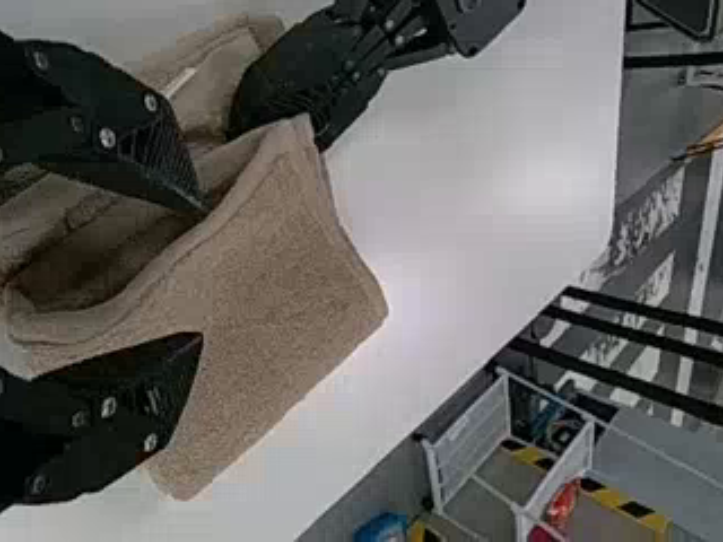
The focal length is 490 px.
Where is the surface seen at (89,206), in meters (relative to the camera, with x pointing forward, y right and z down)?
(0.231, -0.127, -0.030)

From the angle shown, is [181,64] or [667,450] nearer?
[181,64]

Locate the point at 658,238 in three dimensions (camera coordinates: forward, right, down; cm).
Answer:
(360.3, 223.0, -24.6)

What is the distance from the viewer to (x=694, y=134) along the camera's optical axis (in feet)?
11.86

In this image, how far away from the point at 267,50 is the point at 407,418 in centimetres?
34.3

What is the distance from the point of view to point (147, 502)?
30.1 centimetres

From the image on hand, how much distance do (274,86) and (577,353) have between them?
3.06 meters

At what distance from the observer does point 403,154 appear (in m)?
0.39

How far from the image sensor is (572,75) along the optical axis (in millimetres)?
538

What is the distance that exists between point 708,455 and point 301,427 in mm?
2530

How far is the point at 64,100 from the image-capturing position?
0.14 m

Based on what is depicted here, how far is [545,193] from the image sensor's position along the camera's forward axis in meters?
0.55

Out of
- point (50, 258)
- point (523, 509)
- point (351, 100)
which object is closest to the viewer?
point (50, 258)

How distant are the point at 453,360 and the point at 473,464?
6.207ft

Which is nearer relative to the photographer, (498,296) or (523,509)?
(498,296)

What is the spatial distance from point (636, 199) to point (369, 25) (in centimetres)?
334.8

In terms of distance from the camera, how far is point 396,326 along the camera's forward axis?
42.9 centimetres

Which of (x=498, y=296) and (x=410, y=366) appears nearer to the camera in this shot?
(x=410, y=366)

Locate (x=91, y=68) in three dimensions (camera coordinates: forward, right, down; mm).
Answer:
(142, -78, -58)

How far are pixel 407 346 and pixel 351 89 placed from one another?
252 mm

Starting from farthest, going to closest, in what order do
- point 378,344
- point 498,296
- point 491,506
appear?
point 491,506 → point 498,296 → point 378,344

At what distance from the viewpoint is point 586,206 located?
0.64 m

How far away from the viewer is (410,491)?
6.639ft
